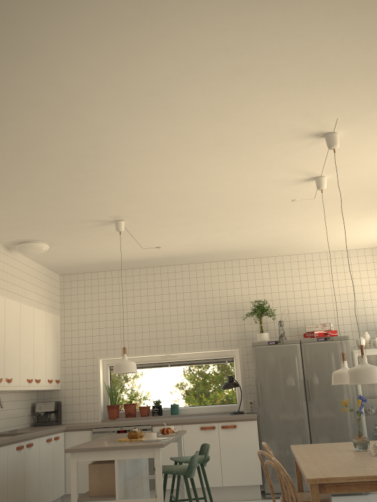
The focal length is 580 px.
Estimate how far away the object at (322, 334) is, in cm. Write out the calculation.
Endpoints: (303, 335), (337, 333)
Actual span ≈ 42.0 cm
Span in the image = √((337 - 303)² + (335 - 333)²) = 34 px
Distance from the camera = focal length · actual span / span in the image = 580 · 42.0 / 34 = 716.5 cm
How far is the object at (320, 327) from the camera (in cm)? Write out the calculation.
Endpoints: (305, 329), (333, 326)
Actual span ≈ 34.4 cm
Span in the image = √((333 - 305)² + (329 - 326)²) = 28 px
Distance from the camera = focal length · actual span / span in the image = 580 · 34.4 / 28 = 712.6 cm
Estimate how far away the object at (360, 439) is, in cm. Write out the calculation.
Endpoints: (358, 395), (364, 450)
Actual span ≈ 40.5 cm
Span in the image = √((364 - 358)² + (450 - 395)²) = 55 px
Distance from the camera = focal length · actual span / span in the image = 580 · 40.5 / 55 = 427.1 cm
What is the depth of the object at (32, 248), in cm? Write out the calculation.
Endpoints: (14, 247), (49, 247)
Actual span ≈ 37.4 cm
Span in the image = 49 - 14 = 35 px
Distance from the camera = focal length · actual span / span in the image = 580 · 37.4 / 35 = 619.8 cm
